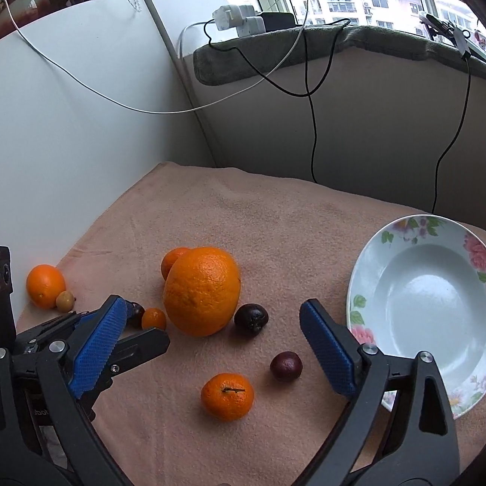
will need to grip the large orange @ (202, 289), how wide is it
Use millimeters.
53
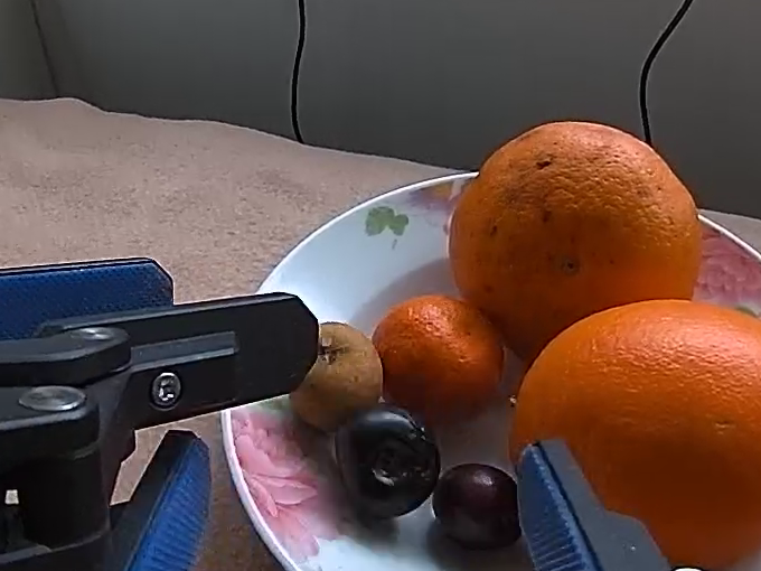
will need to grip the dark fruit @ (387, 459), how wide is it
Use millimeters.
23
